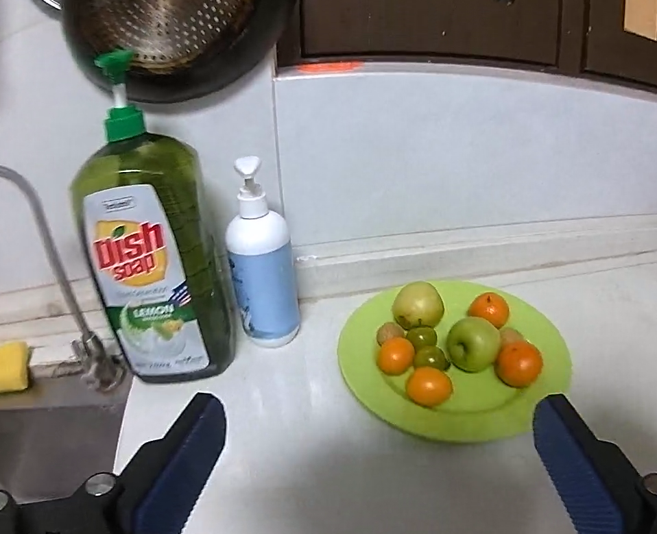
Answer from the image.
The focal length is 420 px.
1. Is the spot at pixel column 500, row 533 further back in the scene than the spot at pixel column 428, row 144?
no
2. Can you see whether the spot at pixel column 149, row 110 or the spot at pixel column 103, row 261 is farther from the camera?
the spot at pixel column 149, row 110
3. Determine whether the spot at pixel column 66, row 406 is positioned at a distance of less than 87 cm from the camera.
yes
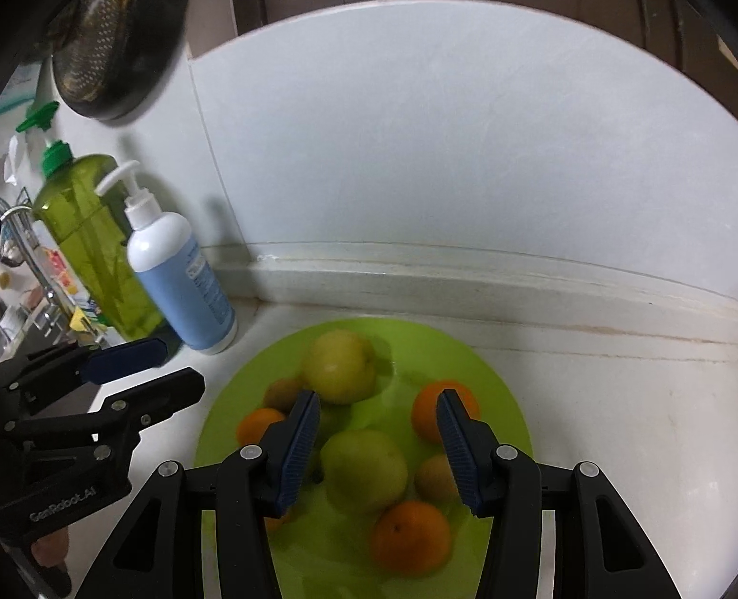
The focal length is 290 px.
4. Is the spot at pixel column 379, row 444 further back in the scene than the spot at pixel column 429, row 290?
no
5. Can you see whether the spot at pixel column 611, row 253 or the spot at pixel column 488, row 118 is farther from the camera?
the spot at pixel column 611, row 253
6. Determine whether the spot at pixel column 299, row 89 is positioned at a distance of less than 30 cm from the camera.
yes
